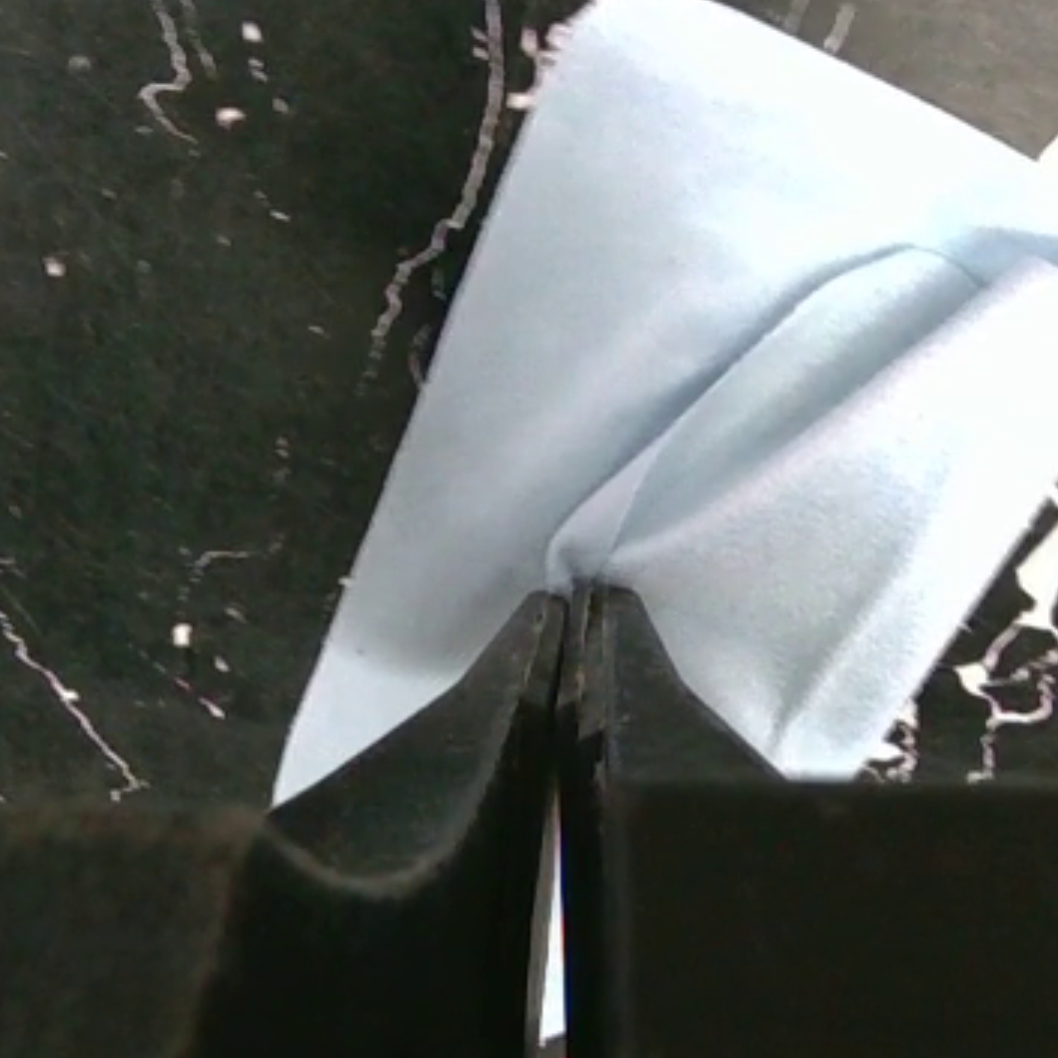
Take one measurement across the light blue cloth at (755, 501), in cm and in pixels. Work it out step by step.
Physical size ≈ 7.3 cm
Edge pixels: (426, 376), (986, 590)
Size in the image = √((986 - 426)² + (590 - 376)²) = 599 px
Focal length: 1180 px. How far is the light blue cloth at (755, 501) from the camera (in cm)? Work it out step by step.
Depth = focal length × physical size / size in the image = 1180 × 7.3 / 599 = 14.4 cm
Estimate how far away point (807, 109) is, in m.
0.120
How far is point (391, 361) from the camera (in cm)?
13.7
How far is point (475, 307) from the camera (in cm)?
13.3
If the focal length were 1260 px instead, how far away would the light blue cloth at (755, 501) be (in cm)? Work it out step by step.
Depth = focal length × physical size / size in the image = 1260 × 7.3 / 599 = 15.4 cm
